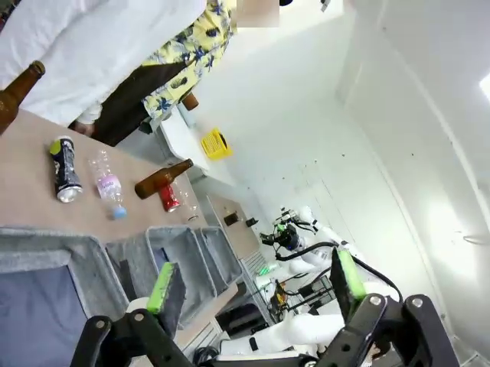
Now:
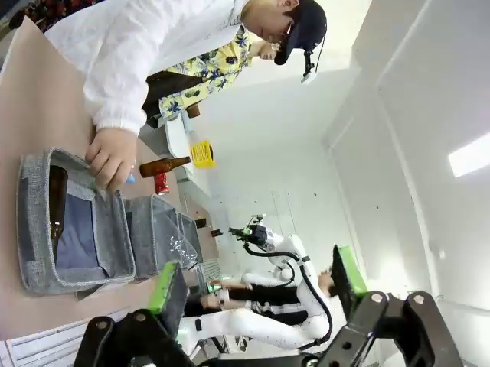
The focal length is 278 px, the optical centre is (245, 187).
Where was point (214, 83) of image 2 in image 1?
[201, 64]
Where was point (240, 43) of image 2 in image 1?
[217, 10]
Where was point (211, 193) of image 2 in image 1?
[236, 180]
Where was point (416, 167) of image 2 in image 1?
[445, 103]
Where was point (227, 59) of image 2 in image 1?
[207, 32]
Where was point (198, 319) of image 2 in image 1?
[252, 337]
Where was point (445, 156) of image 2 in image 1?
[474, 86]
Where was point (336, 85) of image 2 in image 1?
[335, 35]
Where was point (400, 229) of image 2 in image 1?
[442, 173]
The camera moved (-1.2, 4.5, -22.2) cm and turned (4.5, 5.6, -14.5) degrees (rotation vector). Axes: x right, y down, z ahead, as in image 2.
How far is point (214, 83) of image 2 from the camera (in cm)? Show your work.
Match in image 1: (201, 64)
Lens distortion: too large to triangulate
Depth ≈ 141.7 cm
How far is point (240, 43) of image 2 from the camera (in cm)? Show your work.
Match in image 1: (217, 10)
Lens distortion: too large to triangulate
Depth ≈ 131.2 cm
